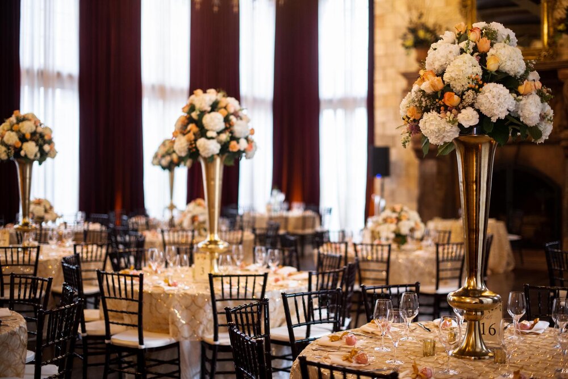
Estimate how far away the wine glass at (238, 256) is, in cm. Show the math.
Edges: (236, 244), (238, 266)
Physical size ≈ 19.2 cm
Size in pixels = √((238 - 236)² + (266 - 244)²) = 22 px
Focal length ≈ 670 px
Distance = focal length × physical size / size in pixels = 670 × 19.2 / 22 = 584.7 cm
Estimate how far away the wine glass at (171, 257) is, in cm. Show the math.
Edges: (170, 245), (172, 266)
Physical size ≈ 18.4 cm
Size in pixels = √((172 - 170)² + (266 - 245)²) = 21 px
Distance = focal length × physical size / size in pixels = 670 × 18.4 / 21 = 587.0 cm
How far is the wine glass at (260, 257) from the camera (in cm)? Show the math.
Edges: (260, 245), (260, 266)
Physical size ≈ 17.5 cm
Size in pixels = 266 - 245 = 21 px
Distance = focal length × physical size / size in pixels = 670 × 17.5 / 21 = 558.3 cm
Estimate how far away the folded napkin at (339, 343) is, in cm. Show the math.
Edges: (315, 341), (358, 342)
Physical size ≈ 21.1 cm
Size in pixels = √((358 - 315)² + (342 - 341)²) = 43 px
Distance = focal length × physical size / size in pixels = 670 × 21.1 / 43 = 328.8 cm
